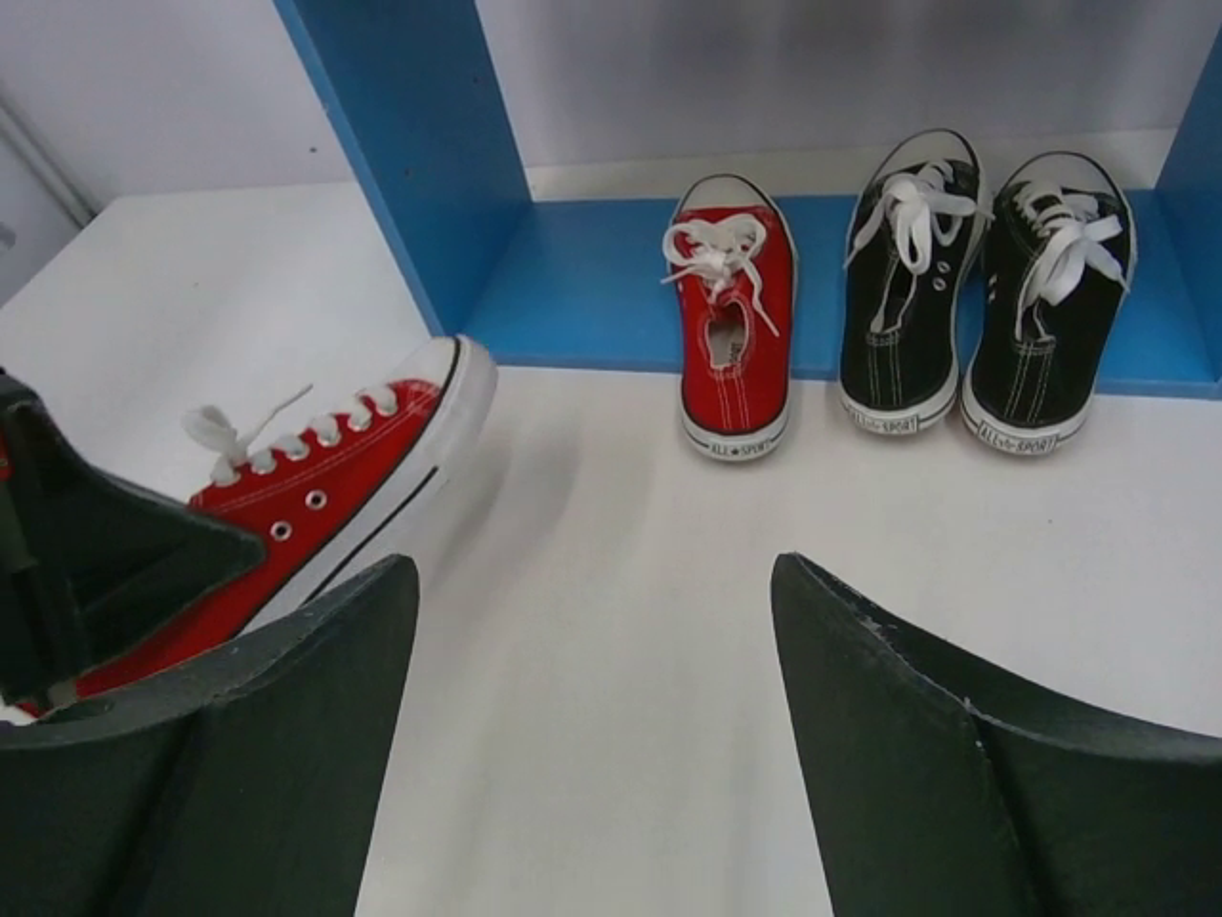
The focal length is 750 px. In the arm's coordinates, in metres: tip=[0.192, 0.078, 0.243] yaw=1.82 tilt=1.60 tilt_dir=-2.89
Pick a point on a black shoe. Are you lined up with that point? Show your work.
Black shoe: pixel (1062, 239)
Going straight down, the gripper lands at: (697, 868)
Error right in the picture ≈ 0.224 m
Error up in the picture ≈ 0.269 m
Picture right, in the arm's axes = (cos(yaw), sin(yaw)) = (cos(1.82), sin(1.82)) = (-0.247, 0.969)
Picture up, in the arm's axes = (-sin(yaw), cos(yaw)) = (-0.969, -0.247)
Move = error right × picture right + error up × picture up = 0.224 × (-0.247, 0.969) + 0.269 × (-0.969, -0.247) = (-0.316, 0.151) m
New position = tip + move = (0.192, 0.078) + (-0.316, 0.151) = (-0.124, 0.229) m
Distance to move = √((-0.316)² + 0.151²) = 0.350 m
Lined up (within 0.02 m)? 0.350 ≥ 0.02, so no
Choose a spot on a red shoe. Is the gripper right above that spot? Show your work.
Red shoe: pixel (728, 243)
Going straight down, the gripper lands at: (697, 868)
Error right in the picture ≈ 0.053 m
Error up in the picture ≈ 0.348 m
Picture right, in the arm's axes = (cos(yaw), sin(yaw)) = (cos(1.82), sin(1.82)) = (-0.247, 0.969)
Picture up, in the arm's axes = (-sin(yaw), cos(yaw)) = (-0.969, -0.247)
Move = error right × picture right + error up × picture up = 0.053 × (-0.247, 0.969) + 0.348 × (-0.969, -0.247) = (-0.350, -0.035) m
New position = tip + move = (0.192, 0.078) + (-0.350, -0.035) = (-0.158, 0.043) m
Distance to move = √((-0.350)² + (-0.035)²) = 0.352 m
Lined up (within 0.02 m)? 0.352 ≥ 0.02, so no
